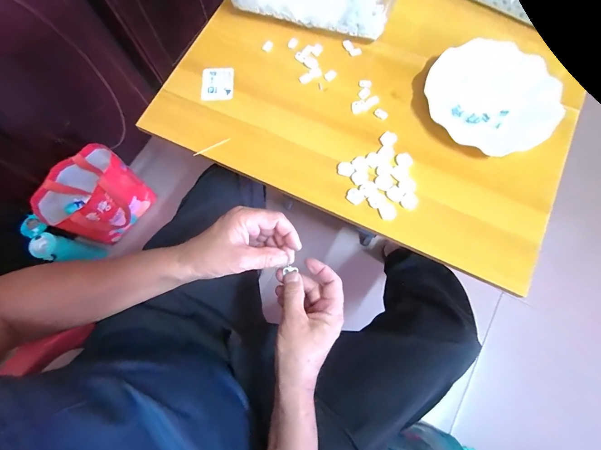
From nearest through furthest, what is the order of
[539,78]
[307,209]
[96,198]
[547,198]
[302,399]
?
[302,399], [547,198], [539,78], [96,198], [307,209]

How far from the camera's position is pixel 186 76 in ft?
1.60

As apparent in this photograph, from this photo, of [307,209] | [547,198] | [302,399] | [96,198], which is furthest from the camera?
[307,209]

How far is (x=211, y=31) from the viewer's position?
0.51m

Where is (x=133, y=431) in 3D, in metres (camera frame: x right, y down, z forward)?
(-0.142, 0.175, 0.256)

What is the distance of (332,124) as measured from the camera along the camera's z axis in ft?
1.51

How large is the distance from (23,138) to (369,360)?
86.9 cm

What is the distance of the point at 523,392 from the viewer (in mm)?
1461

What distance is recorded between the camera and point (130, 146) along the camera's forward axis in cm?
100.3

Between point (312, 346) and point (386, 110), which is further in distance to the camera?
point (386, 110)

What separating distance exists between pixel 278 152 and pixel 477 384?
73.65 inches

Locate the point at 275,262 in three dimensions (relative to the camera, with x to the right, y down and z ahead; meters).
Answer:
(-0.028, 0.043, 0.347)

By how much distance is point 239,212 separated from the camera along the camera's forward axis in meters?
0.34

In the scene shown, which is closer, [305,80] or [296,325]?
[296,325]

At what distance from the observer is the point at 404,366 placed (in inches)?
16.55

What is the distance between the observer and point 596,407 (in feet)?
3.87

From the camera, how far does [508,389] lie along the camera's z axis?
60.05 inches

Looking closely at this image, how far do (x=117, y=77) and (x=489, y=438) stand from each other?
2.13 m

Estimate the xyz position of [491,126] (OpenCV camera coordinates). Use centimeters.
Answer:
(27.9, -14.4, 44.1)

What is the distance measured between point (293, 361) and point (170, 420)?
0.13 meters

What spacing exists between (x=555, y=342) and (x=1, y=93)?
84.99 inches

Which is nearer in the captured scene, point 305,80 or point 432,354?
point 432,354

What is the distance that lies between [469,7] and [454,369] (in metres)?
0.59
